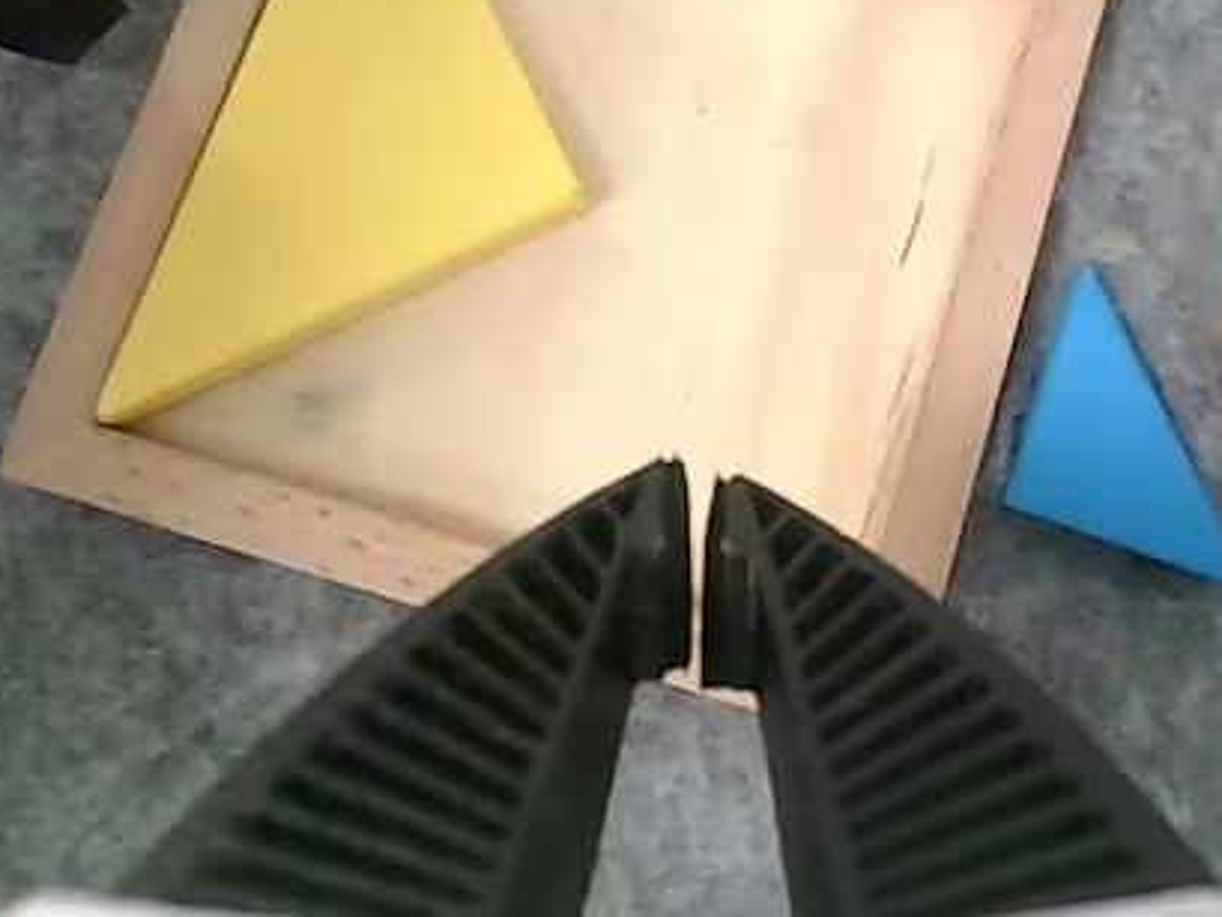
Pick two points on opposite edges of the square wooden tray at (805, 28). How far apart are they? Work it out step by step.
Physical size ≈ 12.0 cm
Opposite edges: (158, 66), (1012, 329)
Size in pixels = √((1012 − 158)² + (329 − 66)²) = 894 px
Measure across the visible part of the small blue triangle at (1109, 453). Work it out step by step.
Physical size ≈ 2.4 cm
Opposite edges: (1010, 504), (1170, 423)
Size in pixels = √((1170 − 1010)² + (504 − 423)²) = 179 px
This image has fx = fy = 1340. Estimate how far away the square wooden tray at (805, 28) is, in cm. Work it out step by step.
Distance from the camera = focal length × physical size / size in pixels = 1340 × 12.0 / 894 = 18.0 cm
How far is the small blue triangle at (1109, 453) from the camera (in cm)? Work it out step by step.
Distance from the camera = focal length × physical size / size in pixels = 1340 × 2.4 / 179 = 18.0 cm
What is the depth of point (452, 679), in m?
0.097
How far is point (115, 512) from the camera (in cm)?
17.2
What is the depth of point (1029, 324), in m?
0.189
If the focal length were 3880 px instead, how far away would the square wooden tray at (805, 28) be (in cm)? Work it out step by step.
Distance from the camera = focal length × physical size / size in pixels = 3880 × 12.0 / 894 = 52.1 cm
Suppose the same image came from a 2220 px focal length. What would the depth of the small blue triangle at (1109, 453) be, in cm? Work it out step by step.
Distance from the camera = focal length × physical size / size in pixels = 2220 × 2.4 / 179 = 29.8 cm
